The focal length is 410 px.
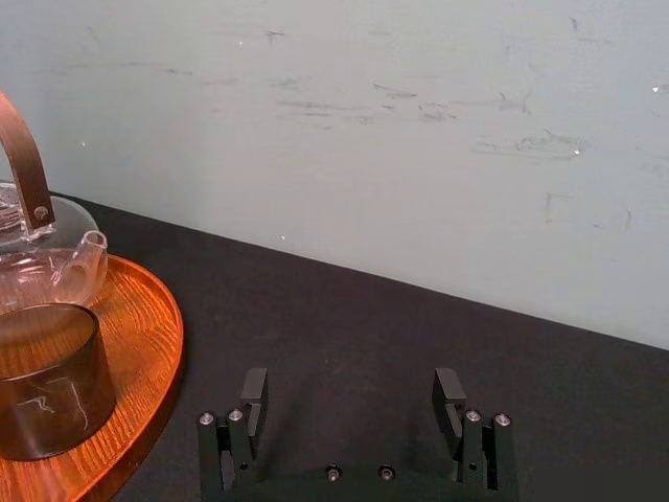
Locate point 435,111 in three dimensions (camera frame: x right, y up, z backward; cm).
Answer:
(8.4, 12.4, -34.9)

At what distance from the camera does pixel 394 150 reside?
0.38m

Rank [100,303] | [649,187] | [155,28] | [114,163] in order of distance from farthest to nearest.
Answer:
1. [114,163]
2. [155,28]
3. [100,303]
4. [649,187]

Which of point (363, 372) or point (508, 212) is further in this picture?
point (508, 212)

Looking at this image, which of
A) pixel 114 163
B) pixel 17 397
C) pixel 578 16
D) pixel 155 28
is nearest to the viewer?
pixel 17 397

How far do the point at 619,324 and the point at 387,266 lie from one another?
21.4 centimetres

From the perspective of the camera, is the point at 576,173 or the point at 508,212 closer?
the point at 576,173

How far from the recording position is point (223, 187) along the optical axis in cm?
46.5

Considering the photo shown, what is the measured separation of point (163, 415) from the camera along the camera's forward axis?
0.812 feet

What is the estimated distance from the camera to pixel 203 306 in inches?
14.23

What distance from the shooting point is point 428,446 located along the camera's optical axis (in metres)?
0.25

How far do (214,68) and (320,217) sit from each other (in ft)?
0.60

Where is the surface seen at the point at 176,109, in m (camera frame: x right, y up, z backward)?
(-0.175, 0.162, -0.447)

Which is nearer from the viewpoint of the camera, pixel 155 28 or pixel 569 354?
pixel 569 354

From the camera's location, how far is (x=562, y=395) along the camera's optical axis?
0.972 feet

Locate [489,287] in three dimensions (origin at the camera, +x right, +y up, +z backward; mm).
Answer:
(146, -28, -392)

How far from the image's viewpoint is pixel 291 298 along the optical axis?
0.38 meters

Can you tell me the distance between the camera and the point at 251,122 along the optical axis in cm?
41.9

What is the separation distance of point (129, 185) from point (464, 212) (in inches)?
16.15

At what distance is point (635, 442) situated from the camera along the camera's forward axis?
0.26 meters

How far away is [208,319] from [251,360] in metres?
0.06

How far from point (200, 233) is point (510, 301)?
0.35m

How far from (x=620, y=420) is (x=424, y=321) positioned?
155 mm
